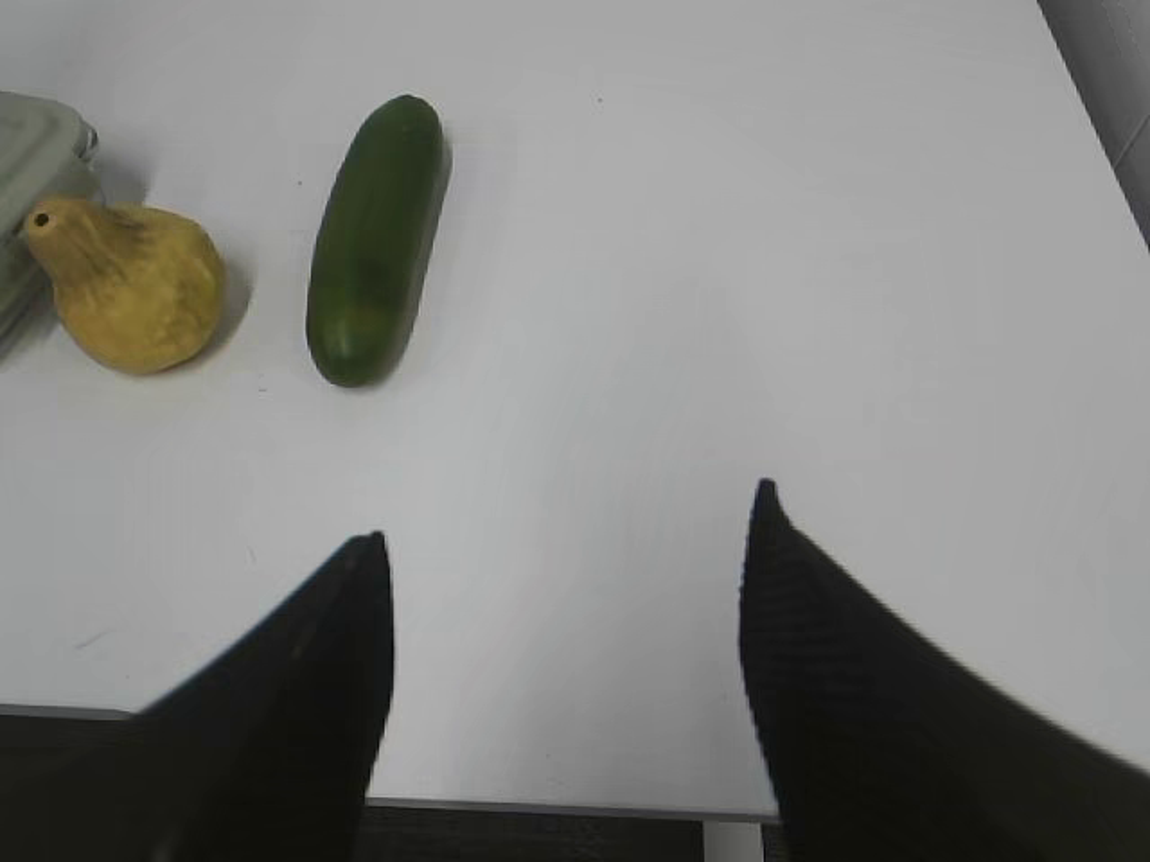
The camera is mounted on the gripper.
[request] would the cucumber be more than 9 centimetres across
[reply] No.
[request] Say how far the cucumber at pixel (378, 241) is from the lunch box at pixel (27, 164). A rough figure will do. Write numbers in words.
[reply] Sixteen centimetres.
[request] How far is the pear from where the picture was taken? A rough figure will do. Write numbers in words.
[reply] Thirty-six centimetres.
